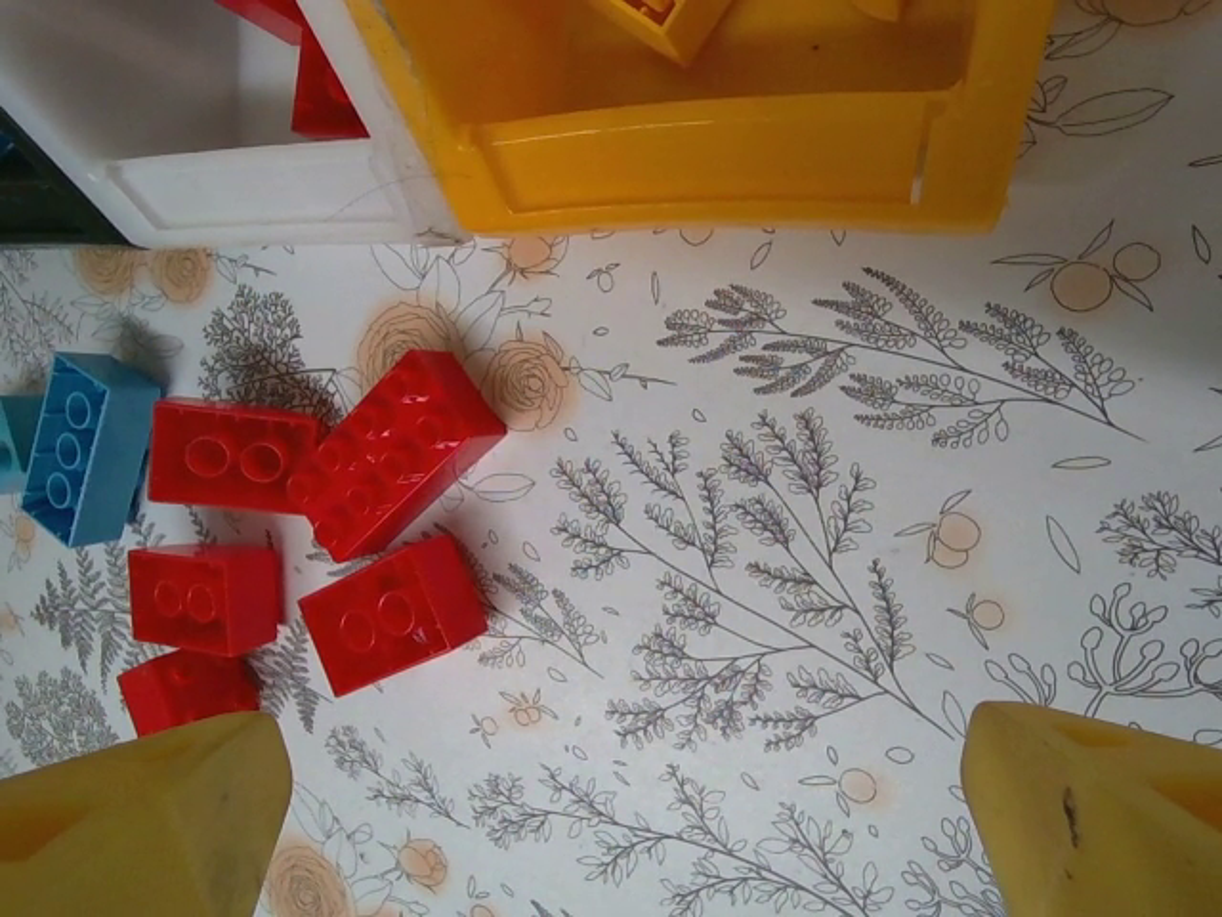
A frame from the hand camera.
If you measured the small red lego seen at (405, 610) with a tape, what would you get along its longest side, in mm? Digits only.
52
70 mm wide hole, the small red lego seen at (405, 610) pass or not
Yes
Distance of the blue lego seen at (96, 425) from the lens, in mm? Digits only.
260
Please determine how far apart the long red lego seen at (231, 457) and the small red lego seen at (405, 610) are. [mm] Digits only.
79
